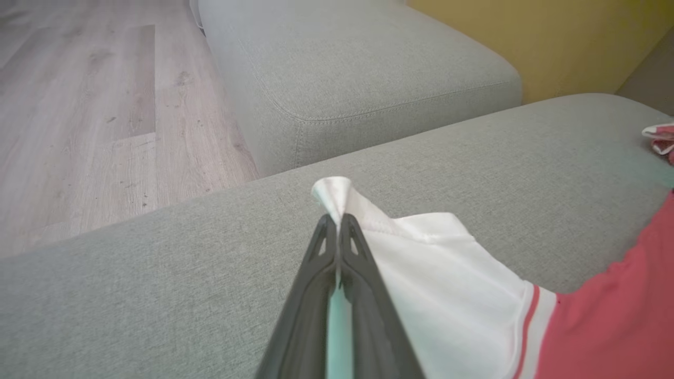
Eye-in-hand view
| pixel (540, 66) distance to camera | 21.4 in |
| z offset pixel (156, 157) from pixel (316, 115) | 16.6 in |
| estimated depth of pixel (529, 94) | 22.9 in |
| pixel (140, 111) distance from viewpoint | 38.3 in |
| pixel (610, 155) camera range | 10.9 in |
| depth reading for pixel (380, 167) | 10.5 in |
